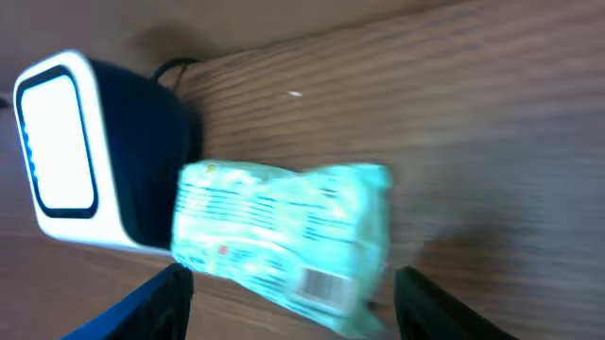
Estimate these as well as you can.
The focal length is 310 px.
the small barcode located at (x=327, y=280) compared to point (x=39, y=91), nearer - the small barcode located at (x=327, y=280)
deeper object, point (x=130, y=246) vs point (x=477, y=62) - point (x=130, y=246)
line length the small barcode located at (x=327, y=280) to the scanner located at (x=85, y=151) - 14.3 centimeters
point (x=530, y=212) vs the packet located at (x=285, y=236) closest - point (x=530, y=212)
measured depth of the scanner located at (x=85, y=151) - 16.2 centimeters
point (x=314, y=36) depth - 19.4 centimeters
